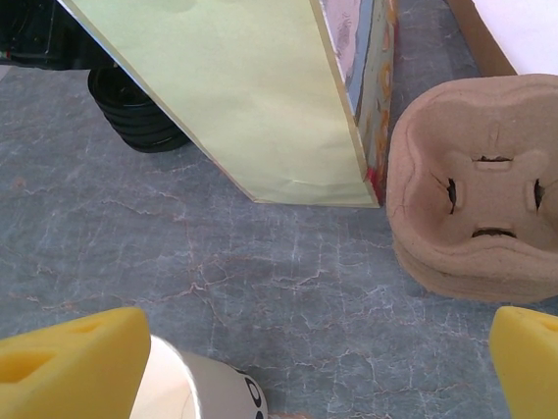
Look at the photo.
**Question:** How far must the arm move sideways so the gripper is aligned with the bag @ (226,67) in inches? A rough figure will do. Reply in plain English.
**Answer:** Approximately 2 in left.

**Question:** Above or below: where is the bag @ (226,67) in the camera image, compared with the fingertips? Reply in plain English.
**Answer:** The bag @ (226,67) appears above the fingertips in the camera image.

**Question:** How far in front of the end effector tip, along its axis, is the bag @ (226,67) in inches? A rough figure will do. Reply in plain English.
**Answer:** 5 in or so.

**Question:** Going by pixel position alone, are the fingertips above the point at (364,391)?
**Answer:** Yes.

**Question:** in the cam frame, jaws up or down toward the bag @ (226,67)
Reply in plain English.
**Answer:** The gripper should go up.

